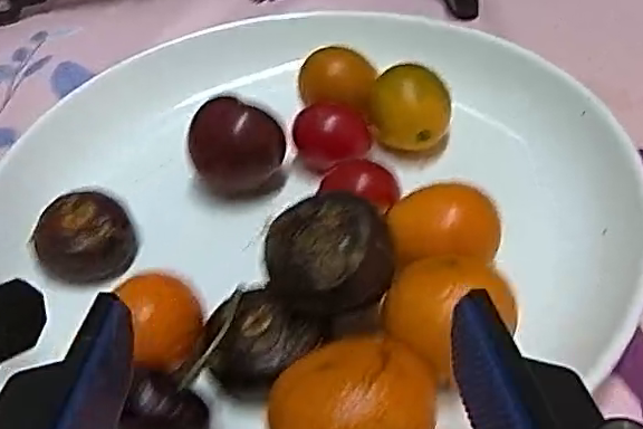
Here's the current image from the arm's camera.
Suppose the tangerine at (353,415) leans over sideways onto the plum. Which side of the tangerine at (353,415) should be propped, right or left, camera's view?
left
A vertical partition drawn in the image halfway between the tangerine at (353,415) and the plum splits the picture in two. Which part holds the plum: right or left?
left
